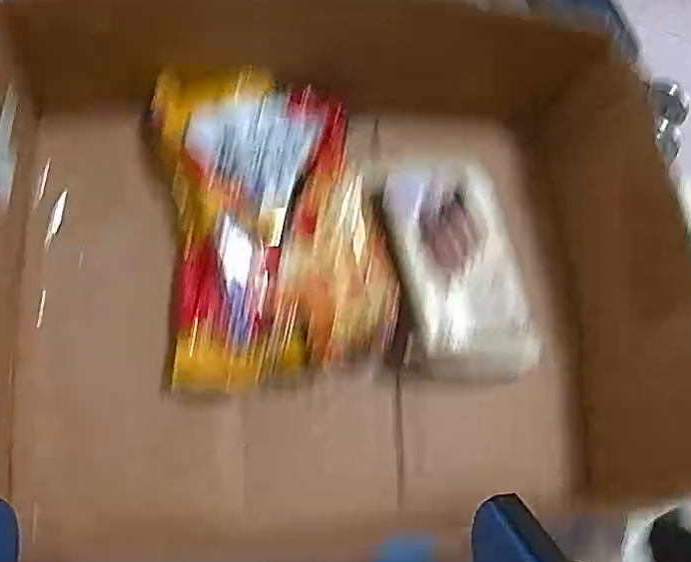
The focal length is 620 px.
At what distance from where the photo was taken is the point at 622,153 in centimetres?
32.9

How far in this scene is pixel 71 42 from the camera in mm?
248

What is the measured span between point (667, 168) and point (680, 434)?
0.14 m

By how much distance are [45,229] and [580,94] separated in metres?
0.31

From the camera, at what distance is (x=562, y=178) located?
384 mm

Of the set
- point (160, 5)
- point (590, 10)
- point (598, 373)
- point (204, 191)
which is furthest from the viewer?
point (590, 10)

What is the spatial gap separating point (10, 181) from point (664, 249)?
1.103ft

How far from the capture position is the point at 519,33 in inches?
11.15

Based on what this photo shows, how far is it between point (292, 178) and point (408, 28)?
0.309ft

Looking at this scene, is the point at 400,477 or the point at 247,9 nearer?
the point at 247,9

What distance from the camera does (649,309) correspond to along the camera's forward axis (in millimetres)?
312

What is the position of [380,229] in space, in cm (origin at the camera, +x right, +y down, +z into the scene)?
(1.9, -2.7, 31.6)

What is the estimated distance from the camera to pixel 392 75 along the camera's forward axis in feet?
1.01

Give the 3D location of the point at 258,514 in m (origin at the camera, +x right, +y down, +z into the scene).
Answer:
(-0.040, 0.114, 0.282)

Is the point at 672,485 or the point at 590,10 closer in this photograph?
the point at 672,485

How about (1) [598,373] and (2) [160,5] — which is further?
(1) [598,373]

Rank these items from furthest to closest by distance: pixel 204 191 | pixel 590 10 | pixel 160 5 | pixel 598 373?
1. pixel 590 10
2. pixel 598 373
3. pixel 204 191
4. pixel 160 5

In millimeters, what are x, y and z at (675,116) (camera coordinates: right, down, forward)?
(877, -434, 1404)

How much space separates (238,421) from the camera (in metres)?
0.29

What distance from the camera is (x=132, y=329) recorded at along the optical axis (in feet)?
0.96

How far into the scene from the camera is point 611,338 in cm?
34.2

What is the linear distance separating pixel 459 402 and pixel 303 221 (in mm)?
128
